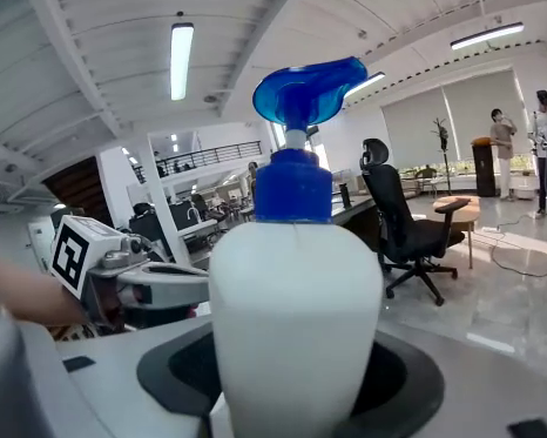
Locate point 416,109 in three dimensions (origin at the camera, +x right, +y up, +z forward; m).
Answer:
(3.447, 2.793, 3.235)

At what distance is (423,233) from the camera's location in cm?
96.1

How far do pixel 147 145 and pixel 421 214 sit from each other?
499.8 cm

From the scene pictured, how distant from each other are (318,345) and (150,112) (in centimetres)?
372.7

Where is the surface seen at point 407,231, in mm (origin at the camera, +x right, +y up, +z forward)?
(847, -73, 940)

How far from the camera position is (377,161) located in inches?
38.68

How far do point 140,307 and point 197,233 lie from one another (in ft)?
10.838

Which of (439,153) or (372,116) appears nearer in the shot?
(439,153)

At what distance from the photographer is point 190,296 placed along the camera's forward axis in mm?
180

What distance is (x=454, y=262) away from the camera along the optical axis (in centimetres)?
116.2

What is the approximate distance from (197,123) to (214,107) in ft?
1.534

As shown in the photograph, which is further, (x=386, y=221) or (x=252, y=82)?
(x=252, y=82)

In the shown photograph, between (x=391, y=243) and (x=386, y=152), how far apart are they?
2.041 feet

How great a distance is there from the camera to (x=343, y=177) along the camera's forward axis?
578.3 cm

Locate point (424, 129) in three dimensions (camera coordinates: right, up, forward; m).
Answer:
(3.627, 2.272, 3.242)

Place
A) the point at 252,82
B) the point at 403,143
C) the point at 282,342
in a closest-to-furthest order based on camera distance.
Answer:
the point at 282,342, the point at 252,82, the point at 403,143

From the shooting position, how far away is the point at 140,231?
282.6 centimetres

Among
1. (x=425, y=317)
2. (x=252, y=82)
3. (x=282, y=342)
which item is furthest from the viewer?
(x=252, y=82)

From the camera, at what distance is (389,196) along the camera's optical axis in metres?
0.951

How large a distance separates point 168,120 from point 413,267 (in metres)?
4.143

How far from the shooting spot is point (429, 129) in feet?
10.320

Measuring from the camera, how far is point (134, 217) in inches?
112.29

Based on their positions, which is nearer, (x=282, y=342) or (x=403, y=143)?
(x=282, y=342)
